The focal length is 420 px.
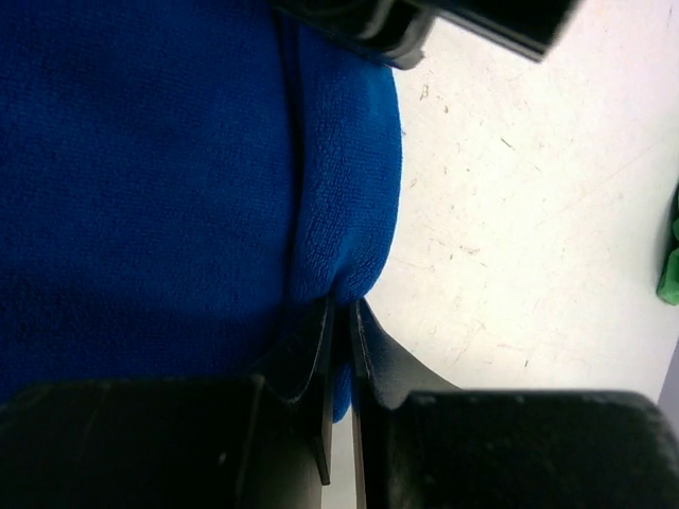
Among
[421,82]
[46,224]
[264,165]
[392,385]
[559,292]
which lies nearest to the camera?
[392,385]

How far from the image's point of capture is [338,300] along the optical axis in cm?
14.4

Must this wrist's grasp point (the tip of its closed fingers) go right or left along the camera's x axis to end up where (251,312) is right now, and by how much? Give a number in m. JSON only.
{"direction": "left", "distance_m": 0.032}

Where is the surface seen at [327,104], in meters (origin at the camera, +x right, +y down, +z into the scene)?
(-0.007, -0.050, 0.133)

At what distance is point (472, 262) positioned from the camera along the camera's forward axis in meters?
0.217

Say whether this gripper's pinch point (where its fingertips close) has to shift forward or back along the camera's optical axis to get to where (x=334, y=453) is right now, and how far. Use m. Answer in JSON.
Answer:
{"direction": "forward", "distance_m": 0.035}

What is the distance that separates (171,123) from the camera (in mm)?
121

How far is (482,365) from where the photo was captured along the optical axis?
0.785 ft

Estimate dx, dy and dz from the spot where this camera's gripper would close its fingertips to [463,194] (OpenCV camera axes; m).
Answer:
(0.057, -0.050, 0.053)

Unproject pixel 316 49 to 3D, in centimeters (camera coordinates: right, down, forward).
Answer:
(-1.0, -6.8, 13.3)

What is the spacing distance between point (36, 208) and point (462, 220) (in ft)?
0.554

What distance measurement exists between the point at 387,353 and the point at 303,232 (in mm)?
59

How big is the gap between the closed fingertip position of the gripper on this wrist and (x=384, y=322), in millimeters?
43

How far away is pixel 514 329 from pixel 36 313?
0.234 m

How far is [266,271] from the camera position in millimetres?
144

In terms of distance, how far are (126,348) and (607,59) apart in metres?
0.308

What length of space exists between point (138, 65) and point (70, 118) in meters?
0.023

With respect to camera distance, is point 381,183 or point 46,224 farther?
point 381,183

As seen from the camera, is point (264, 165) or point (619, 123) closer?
point (264, 165)

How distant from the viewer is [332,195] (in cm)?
13.7

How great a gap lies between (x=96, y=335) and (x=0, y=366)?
2.2 centimetres

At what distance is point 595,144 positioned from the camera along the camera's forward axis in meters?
0.272

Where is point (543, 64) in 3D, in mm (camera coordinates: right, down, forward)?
(105, -106, 222)

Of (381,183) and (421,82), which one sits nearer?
(381,183)

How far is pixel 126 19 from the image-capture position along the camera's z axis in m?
0.109

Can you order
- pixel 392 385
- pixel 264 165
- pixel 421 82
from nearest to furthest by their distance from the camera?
pixel 392 385 < pixel 264 165 < pixel 421 82

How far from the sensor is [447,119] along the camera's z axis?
0.187m
